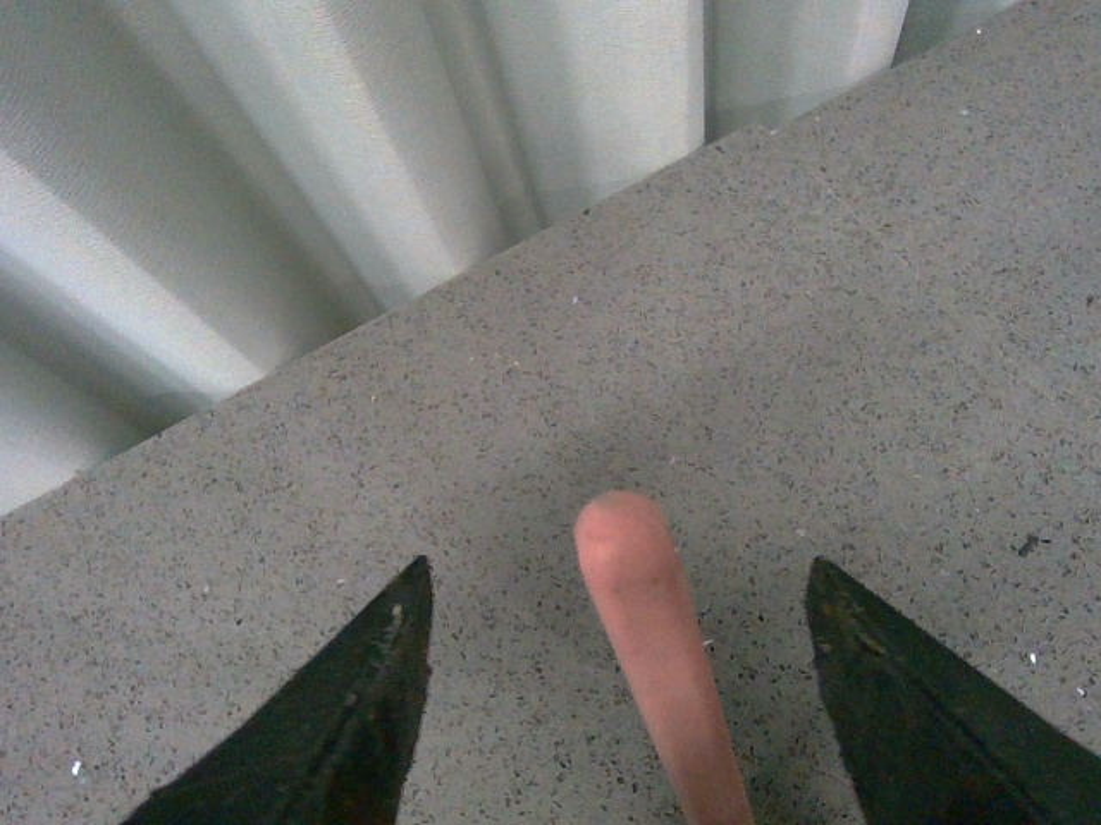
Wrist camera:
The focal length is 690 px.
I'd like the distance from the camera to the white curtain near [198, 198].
28.2 cm
